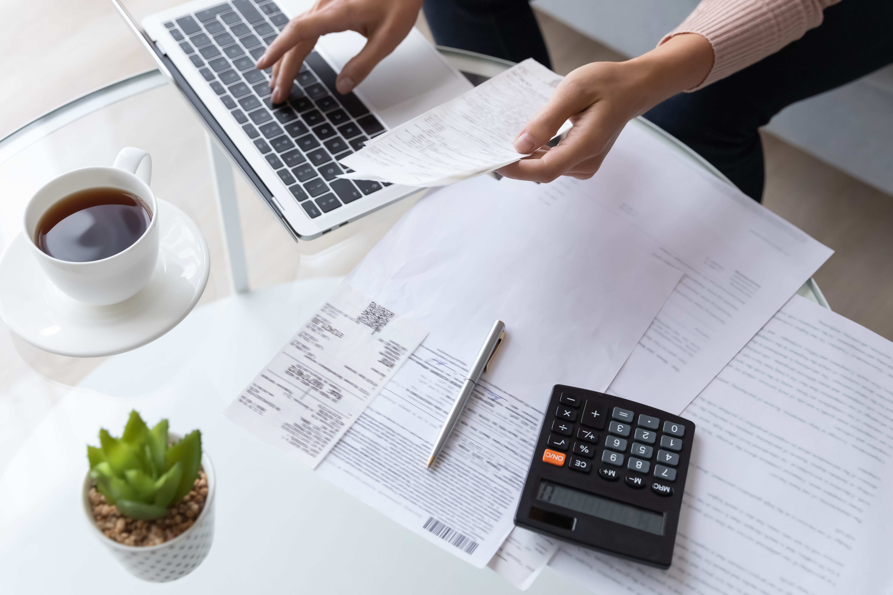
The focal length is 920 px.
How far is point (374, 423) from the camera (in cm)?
67.3
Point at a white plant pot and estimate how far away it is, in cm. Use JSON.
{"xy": [165, 552], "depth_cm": 55.0}
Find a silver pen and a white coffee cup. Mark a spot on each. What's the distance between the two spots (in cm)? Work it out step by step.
Silver pen: at (469, 384), depth ≈ 68.5 cm
White coffee cup: at (112, 268), depth ≈ 61.8 cm
Offset in the image plane ≈ 25.7 cm
Depth offset = 68.5 - 61.8 = 6.7 cm
Distance = √(offset in the image plane² + depth offset²) = √(25.7² + 6.7²) = 26.6 cm
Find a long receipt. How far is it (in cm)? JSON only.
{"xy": [459, 133], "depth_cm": 75.0}
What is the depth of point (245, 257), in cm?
78.4
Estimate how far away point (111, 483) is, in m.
0.52
